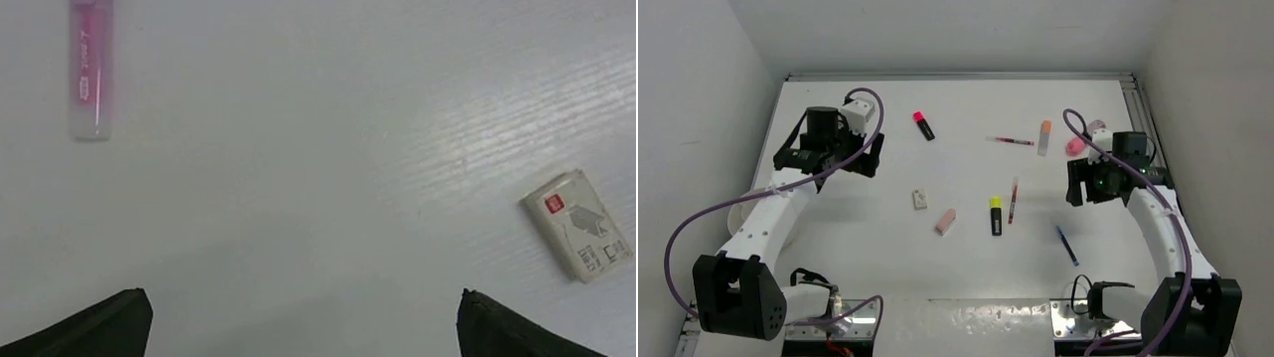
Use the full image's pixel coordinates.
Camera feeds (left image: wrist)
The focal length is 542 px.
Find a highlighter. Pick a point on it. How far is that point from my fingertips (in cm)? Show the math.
Where the fingertips would meet: at (297, 301), depth ≈ 14.9 cm
Highlighter: at (90, 35), depth ≈ 30.5 cm
Forward = object depth − fingertip depth = 30.5 − 14.9 = 15.6 cm
Right of the fingertips ≈ -12.5 cm
Down from the fingertips ≈ -13.2 cm
Straight-line distance = √(forward² + right² + down²) = √(15.6² + (-12.5)² + (-13.2)²) = 24.0 cm
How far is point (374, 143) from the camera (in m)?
0.31
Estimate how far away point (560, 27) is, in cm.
29.6
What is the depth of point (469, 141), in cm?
30.2
